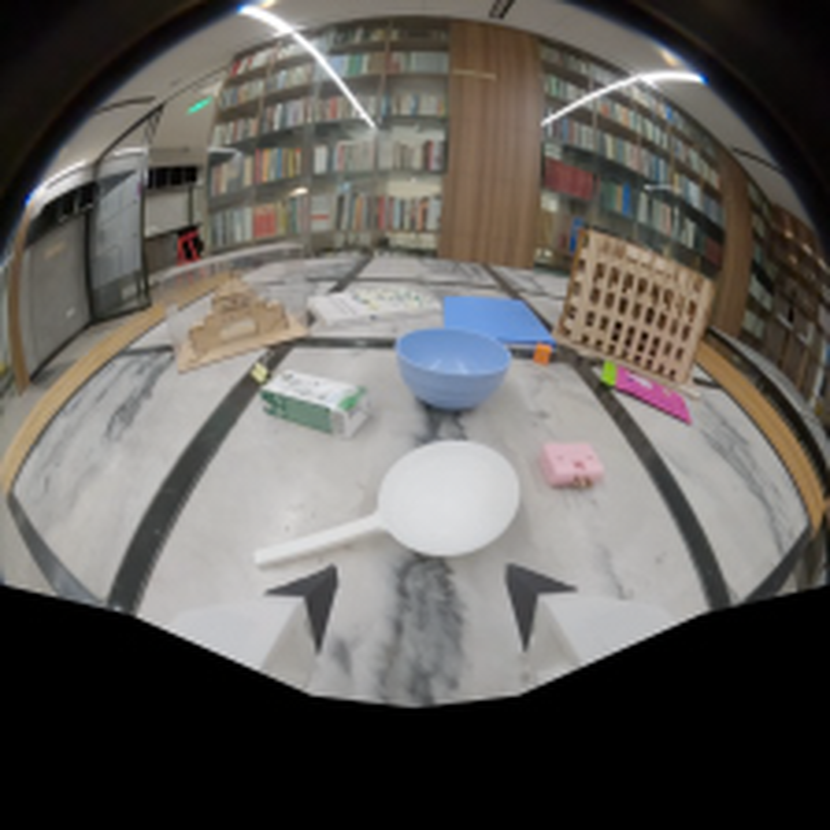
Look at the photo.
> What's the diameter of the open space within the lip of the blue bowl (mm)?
Approx. 142 mm.
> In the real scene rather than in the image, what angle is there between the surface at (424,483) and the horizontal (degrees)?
Approx. 23 degrees.
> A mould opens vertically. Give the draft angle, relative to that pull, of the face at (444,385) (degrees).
Approx. 17 degrees.
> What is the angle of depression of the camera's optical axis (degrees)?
Approx. 35 degrees.
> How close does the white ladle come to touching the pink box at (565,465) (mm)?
Approx. 65 mm.
